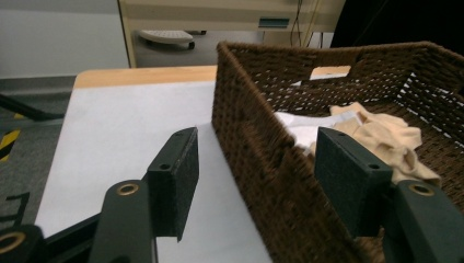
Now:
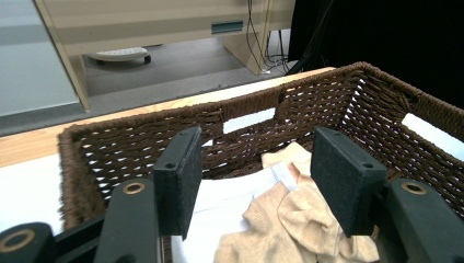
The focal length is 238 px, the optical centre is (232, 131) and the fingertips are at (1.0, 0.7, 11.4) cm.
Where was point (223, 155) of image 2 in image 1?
[306, 96]
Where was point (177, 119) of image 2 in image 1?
[285, 55]
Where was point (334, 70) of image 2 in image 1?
[403, 44]
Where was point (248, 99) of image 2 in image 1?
[336, 52]
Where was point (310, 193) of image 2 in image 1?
[378, 128]
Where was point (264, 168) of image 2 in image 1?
[332, 115]
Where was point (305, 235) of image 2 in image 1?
[376, 153]
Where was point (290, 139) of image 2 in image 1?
[353, 100]
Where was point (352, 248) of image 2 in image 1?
[412, 165]
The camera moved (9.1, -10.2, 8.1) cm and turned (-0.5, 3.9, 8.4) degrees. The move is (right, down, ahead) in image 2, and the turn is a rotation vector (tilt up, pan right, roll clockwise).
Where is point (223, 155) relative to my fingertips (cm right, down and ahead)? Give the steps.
Match in image 1: (306, 96)
Lens distortion: small
Corrected for the turn = (306, 96) rotated by (0.5, -3.9, -8.4) degrees = (283, 85)
Disparity in y = 85 - 155 = -70 px
Pixels from centre = 85 - 131 = -46 px
Depth = (focal length * move down - pixels from centre * move ahead) / disparity = (238 * (-10.2) - (-46) * 8.1) / (-70) = (-2427.6 - (-372.6)) / (-70) = -2055 / (-70) = 29.4 cm
Right of the camera = (x - centre x) * depth / focal length = (223 - 232) * 29.4 / 238 = -1.1 cm
Down from the camera = (y - centre y) * depth / focal length = (155 - 131) * 29.4 / 238 = 3.0 cm
Offset = (right, down, depth) - fingertips = (-1.1, 3.0, 29.4) - (1.0, 0.7, 11.4) = (-2.1, 2.3, 18.0) cm
Would closing now pinch that exact spot? no
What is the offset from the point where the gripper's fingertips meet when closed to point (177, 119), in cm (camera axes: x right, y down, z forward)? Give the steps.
Match in image 1: (285, 55)
Lens distortion: small
Corrected for the turn = (285, 55) rotated by (0.5, -3.9, -8.4) degrees = (257, 48)
Disparity in x = 257 - 177 = 80 px
Pixels from centre = 257 - 232 = 25 px
Depth = (focal length * move right - pixels from centre * move ahead) / disparity = (238 * 9.1 - 25 * 8.1) / 80 = (2165.8 - 202.5) / 80 = 1963.3 / 80 = 24.5 cm
Right of the camera = (x - centre x) * depth / focal length = (177 - 232) * 24.5 / 238 = -5.7 cm
Down from the camera = (y - centre y) * depth / focal length = (119 - 131) * 24.5 / 238 = -1.2 cm
Offset = (right, down, depth) - fingertips = (-5.7, -1.2, 24.5) - (1.0, 0.7, 11.4) = (-6.7, -1.9, 13.1) cm
Would closing now pinch that exact spot? no
